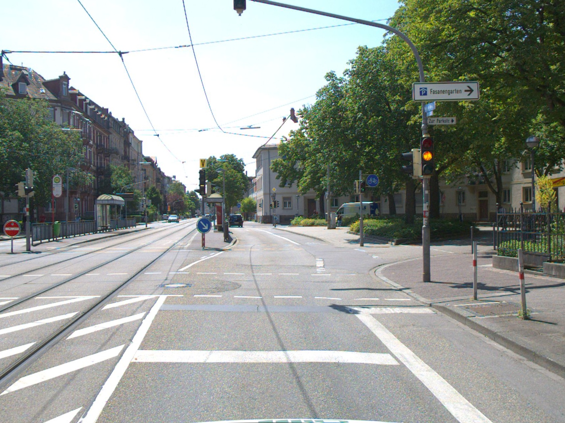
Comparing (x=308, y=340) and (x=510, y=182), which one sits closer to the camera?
(x=308, y=340)

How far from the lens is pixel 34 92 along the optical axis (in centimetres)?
7510

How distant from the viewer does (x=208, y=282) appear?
42.1ft

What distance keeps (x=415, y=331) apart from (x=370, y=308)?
1.81 m

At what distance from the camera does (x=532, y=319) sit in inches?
314

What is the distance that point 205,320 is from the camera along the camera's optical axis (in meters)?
8.15

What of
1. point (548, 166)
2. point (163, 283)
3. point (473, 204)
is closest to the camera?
point (163, 283)

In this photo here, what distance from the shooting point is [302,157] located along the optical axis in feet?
235

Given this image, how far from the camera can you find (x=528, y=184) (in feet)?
188

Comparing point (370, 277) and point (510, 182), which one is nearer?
point (370, 277)

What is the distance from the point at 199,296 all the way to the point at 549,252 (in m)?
8.99

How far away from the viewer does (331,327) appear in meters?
7.78

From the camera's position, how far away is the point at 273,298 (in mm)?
10464

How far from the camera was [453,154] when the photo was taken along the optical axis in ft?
111

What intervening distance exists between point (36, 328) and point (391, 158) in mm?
30760

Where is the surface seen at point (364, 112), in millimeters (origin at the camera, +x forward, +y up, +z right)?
(30442, 5020, 4389)

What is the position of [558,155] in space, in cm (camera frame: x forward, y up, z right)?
(4351, 403, 2087)

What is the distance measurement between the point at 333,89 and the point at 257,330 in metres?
27.6

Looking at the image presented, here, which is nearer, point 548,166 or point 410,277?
point 410,277

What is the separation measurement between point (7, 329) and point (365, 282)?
802 cm

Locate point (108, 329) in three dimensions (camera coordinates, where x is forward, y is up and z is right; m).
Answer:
(7.36, -1.46, -2.25)

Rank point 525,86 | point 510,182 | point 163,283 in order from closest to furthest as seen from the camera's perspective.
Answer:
point 163,283, point 525,86, point 510,182

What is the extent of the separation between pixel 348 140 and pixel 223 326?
81.0 feet
